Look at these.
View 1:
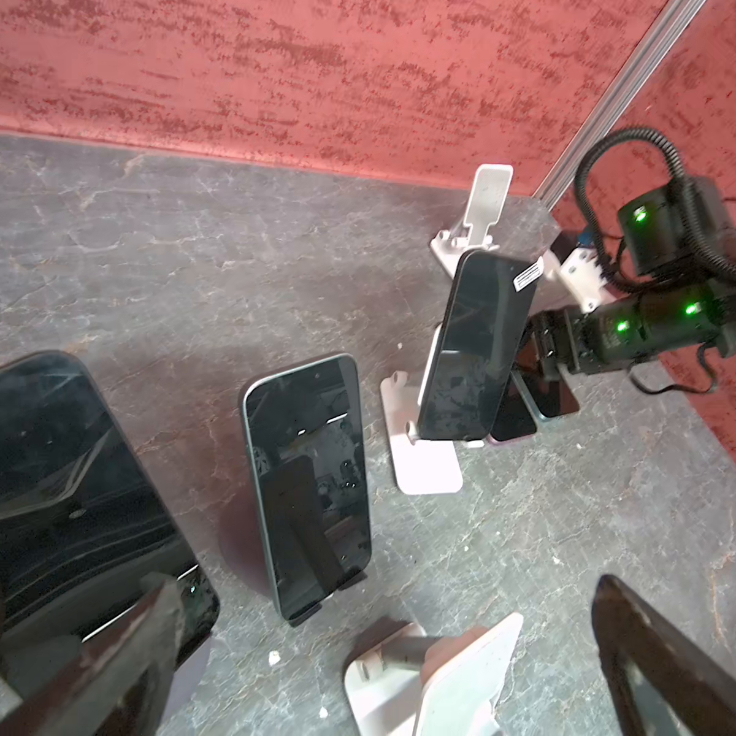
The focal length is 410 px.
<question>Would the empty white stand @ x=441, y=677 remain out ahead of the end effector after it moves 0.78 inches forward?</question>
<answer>Yep</answer>
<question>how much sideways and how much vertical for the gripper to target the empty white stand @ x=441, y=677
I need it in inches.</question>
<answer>Right: 0.9 inches, down: 4.3 inches</answer>
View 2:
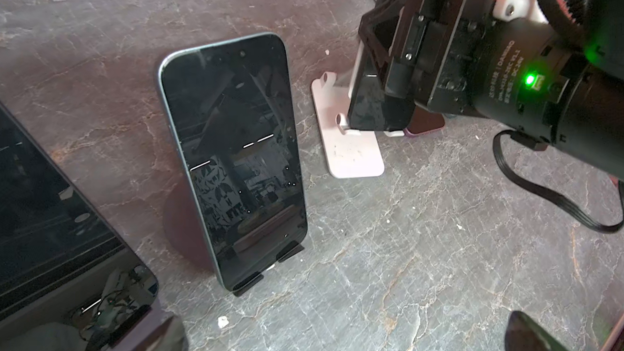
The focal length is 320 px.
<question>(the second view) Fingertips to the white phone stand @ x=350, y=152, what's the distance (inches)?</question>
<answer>9.6 inches</answer>
